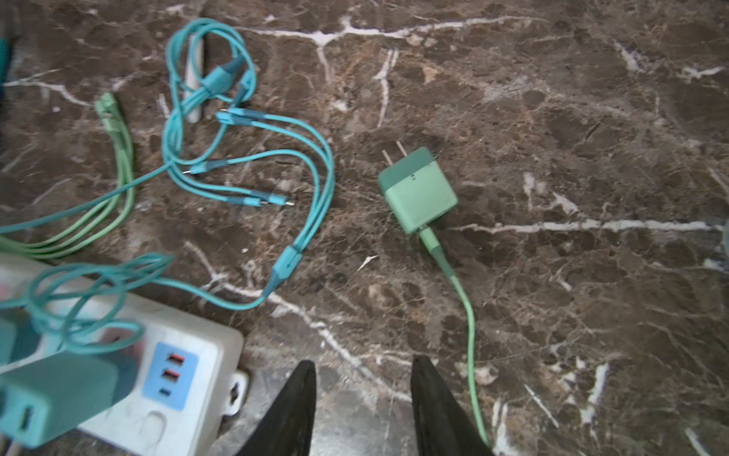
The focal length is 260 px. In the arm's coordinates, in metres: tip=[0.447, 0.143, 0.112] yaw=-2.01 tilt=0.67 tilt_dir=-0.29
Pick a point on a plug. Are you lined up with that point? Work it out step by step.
Plug: at (416, 189)
Where the gripper would land if lowered straight down: (376, 325)
Error right in the image ≈ 0.030 m
Error up in the image ≈ 0.088 m
Image right, in the arm's axes = (cos(yaw), sin(yaw)) = (cos(-2.01), sin(-2.01)) = (-0.425, -0.905)
Image up, in the arm's axes = (-sin(yaw), cos(yaw)) = (0.905, -0.425)
Move = error right · image right + error up · image up = 0.030 · (-0.425, -0.905) + 0.088 · (0.905, -0.425) = (0.067, -0.065) m
Goal = tip + move = (0.447, 0.143) + (0.067, -0.065) = (0.514, 0.078) m
Distance to move = √(0.067² + (-0.065)²) = 0.093 m
Lined up (within 0.02 m)? 0.093 ≥ 0.02, so no
